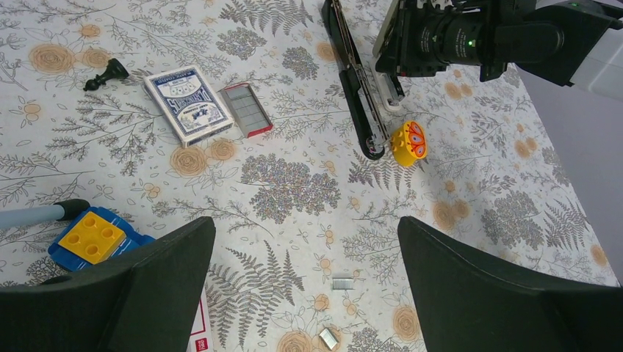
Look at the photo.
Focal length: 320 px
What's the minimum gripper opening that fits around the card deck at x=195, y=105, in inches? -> ~2.6in.
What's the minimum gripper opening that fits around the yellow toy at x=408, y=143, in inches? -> ~2.1in.
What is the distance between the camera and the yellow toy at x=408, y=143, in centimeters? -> ~45.7cm.
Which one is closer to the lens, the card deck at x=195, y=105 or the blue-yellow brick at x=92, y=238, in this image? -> The blue-yellow brick.
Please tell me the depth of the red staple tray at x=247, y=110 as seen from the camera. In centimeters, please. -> ~40.5cm.
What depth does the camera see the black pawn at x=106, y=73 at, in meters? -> ~0.345m.
